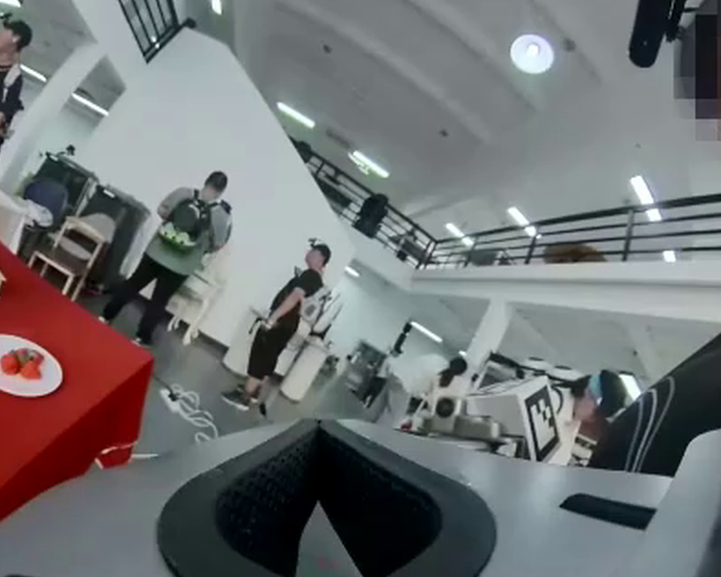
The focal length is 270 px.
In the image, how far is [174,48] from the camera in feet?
8.648

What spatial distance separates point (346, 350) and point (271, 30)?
6320mm

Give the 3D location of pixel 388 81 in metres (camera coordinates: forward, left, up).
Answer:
(4.644, -0.673, 3.948)

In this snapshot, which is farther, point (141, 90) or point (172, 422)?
point (141, 90)

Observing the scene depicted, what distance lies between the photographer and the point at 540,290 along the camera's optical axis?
9.566ft

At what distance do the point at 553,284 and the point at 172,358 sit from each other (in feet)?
12.738

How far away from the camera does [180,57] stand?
2677 millimetres

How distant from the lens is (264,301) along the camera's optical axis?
319.2 centimetres

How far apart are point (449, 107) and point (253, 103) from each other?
379.6cm

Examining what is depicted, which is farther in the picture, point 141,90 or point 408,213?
point 408,213

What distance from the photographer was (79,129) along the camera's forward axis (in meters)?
2.422

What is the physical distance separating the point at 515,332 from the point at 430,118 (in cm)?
429.9

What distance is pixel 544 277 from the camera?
2859 mm

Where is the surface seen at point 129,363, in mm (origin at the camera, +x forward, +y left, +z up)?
(486, 520, -178)

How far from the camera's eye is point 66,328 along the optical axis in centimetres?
40.5

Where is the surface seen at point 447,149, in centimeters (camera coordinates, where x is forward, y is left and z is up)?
(568.1, -196.0, 299.6)

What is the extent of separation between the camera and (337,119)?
5295 mm

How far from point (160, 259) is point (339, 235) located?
2.272m

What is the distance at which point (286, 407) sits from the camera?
2738 millimetres

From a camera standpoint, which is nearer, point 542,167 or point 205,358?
point 205,358

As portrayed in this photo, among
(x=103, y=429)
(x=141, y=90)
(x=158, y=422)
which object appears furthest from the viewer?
(x=141, y=90)

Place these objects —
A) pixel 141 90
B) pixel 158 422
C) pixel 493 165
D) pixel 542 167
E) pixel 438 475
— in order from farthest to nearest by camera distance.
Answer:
pixel 493 165 → pixel 542 167 → pixel 141 90 → pixel 158 422 → pixel 438 475

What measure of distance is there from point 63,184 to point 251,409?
302.5cm
